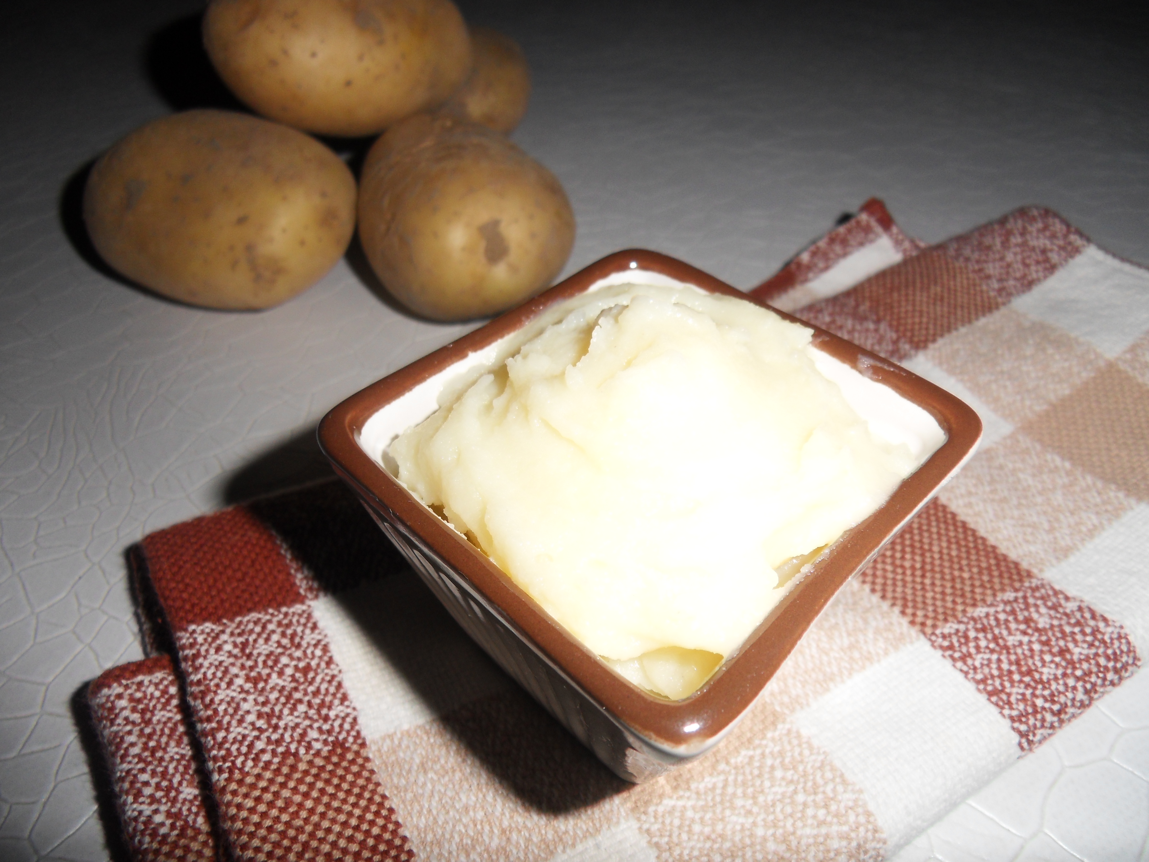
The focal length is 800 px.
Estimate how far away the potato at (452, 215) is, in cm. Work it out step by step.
Opposite edges: (356, 218), (574, 218)
Real span ≈ 7.3 cm
Apparent span = 574 - 356 = 218 px
Depth = focal length · real span / apparent span = 800 · 7.3 / 218 = 26.8 cm
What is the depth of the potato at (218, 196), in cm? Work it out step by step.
Opposite edges: (82, 208), (356, 208)
Real span ≈ 9.2 cm
Apparent span = 356 - 82 = 274 px
Depth = focal length · real span / apparent span = 800 · 9.2 / 274 = 26.9 cm
